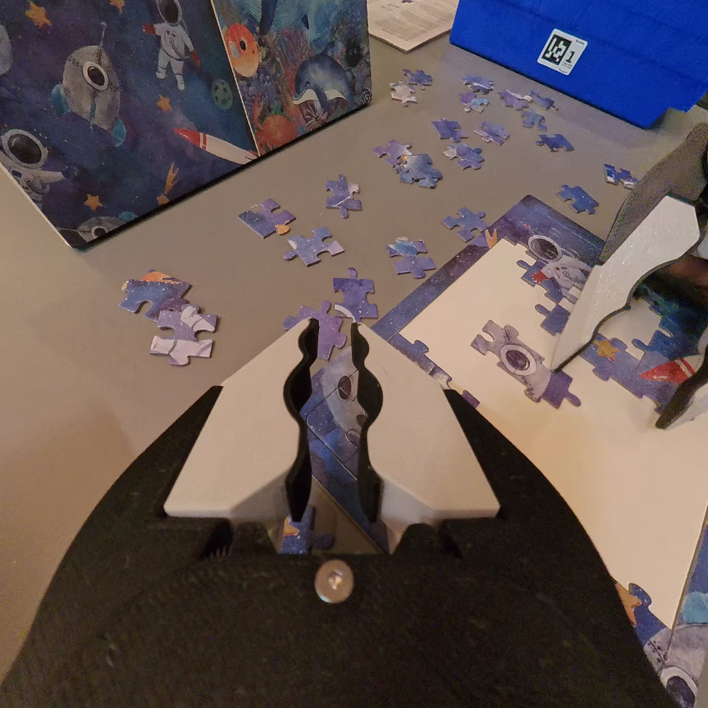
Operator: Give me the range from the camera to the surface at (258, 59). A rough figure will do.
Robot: 0.23 m
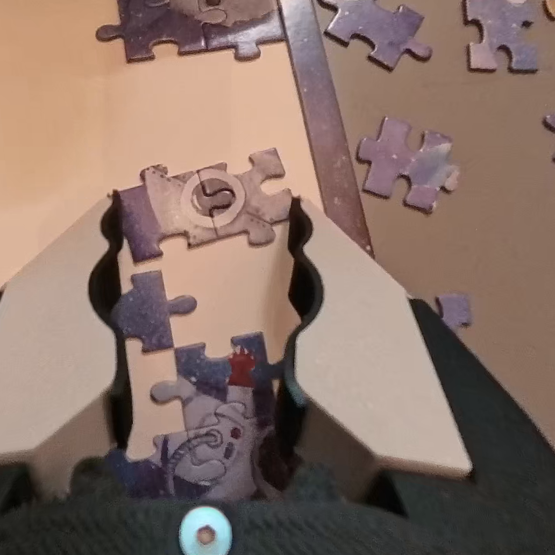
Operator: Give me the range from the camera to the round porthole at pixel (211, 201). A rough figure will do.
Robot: 0.15 m
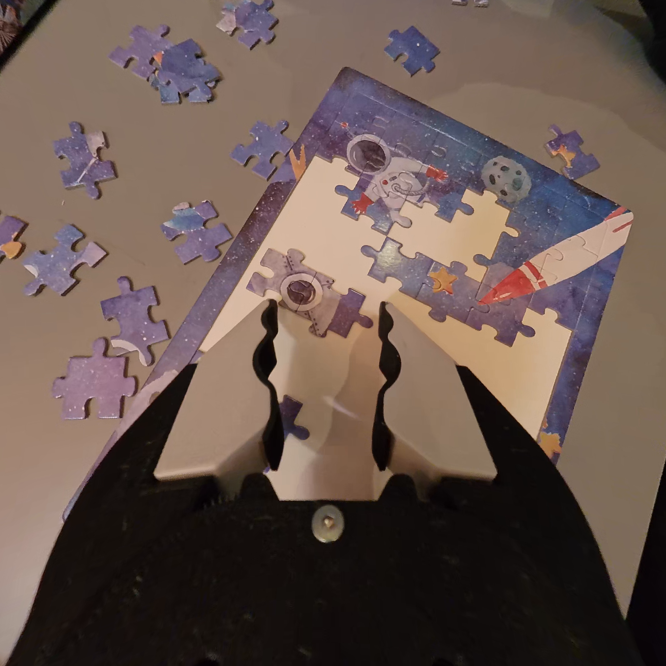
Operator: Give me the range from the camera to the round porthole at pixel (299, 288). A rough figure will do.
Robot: 0.16 m
